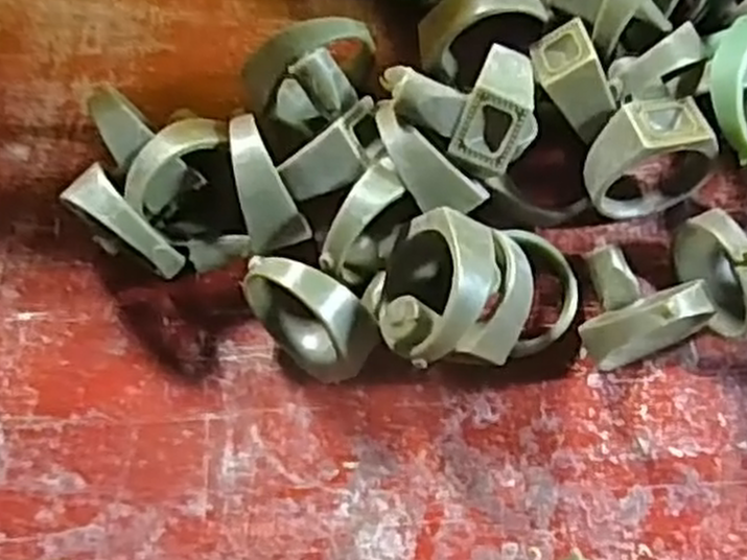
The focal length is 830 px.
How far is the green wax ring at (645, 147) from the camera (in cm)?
17.1
